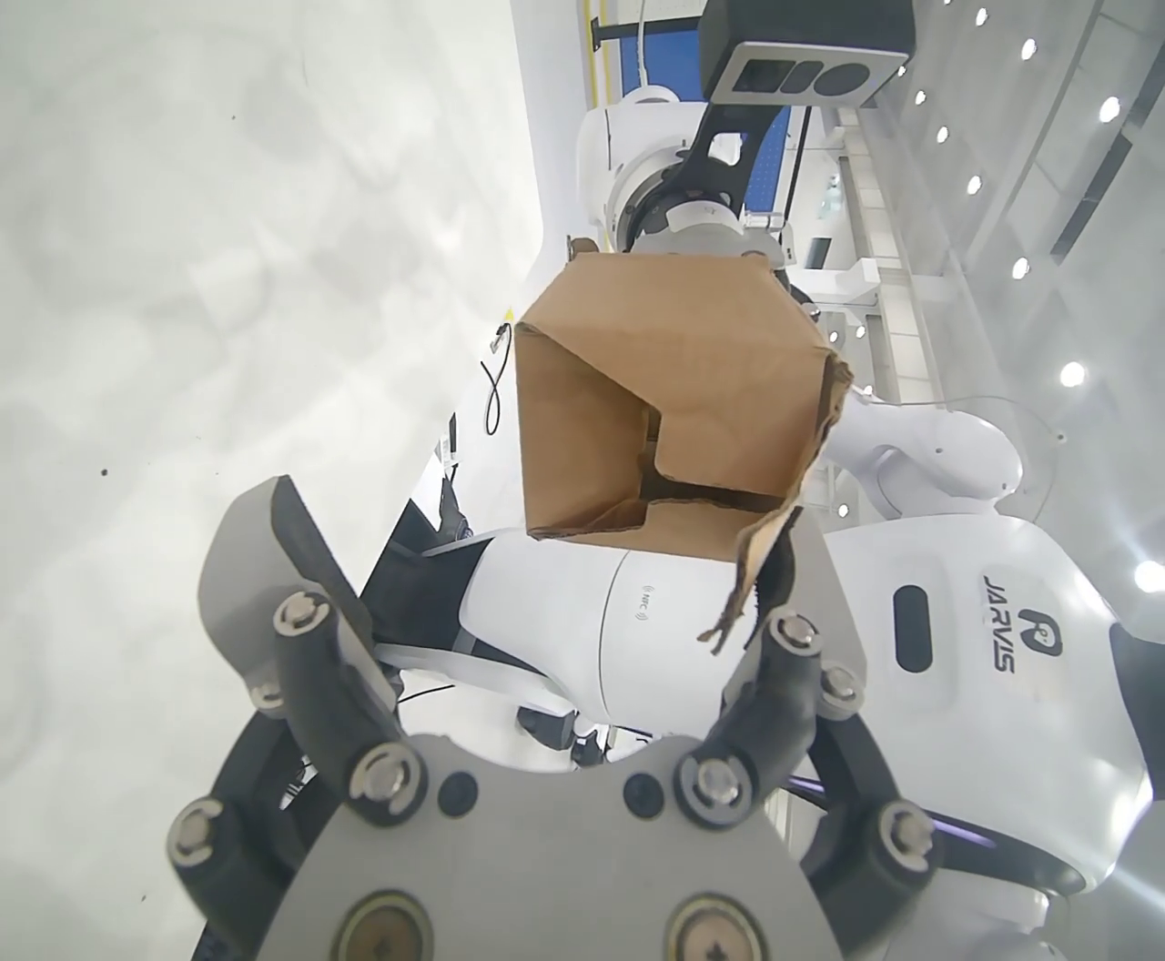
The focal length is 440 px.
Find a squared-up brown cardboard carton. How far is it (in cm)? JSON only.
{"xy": [681, 395], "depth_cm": 11.4}
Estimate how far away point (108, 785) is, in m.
0.20
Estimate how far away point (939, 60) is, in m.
4.37
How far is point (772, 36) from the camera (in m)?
0.13
